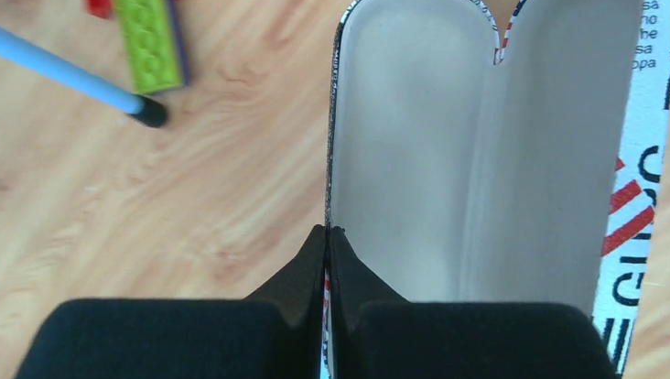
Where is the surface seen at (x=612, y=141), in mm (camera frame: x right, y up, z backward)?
(68, 12, -97)

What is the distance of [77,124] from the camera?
0.312 m

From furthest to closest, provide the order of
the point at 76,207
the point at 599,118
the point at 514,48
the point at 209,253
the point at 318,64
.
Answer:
the point at 76,207
the point at 209,253
the point at 318,64
the point at 514,48
the point at 599,118

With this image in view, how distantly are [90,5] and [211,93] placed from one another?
0.345 ft

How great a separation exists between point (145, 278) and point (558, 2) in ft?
1.064

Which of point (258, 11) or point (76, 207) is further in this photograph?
point (76, 207)

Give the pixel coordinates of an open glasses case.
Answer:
(482, 142)

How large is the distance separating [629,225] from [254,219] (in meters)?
0.234

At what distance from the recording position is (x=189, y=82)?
0.284 meters

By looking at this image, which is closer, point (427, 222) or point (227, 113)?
point (427, 222)

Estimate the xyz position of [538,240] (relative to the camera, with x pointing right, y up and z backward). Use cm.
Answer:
(6.5, -1.6, -12.8)

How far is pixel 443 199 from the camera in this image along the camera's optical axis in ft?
0.502

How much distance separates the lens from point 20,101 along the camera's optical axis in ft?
1.056

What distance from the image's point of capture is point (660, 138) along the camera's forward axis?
8.7 centimetres

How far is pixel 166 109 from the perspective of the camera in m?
0.287

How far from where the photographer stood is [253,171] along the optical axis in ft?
0.927

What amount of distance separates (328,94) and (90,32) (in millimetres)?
197

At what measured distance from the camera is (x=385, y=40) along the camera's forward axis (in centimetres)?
13.9
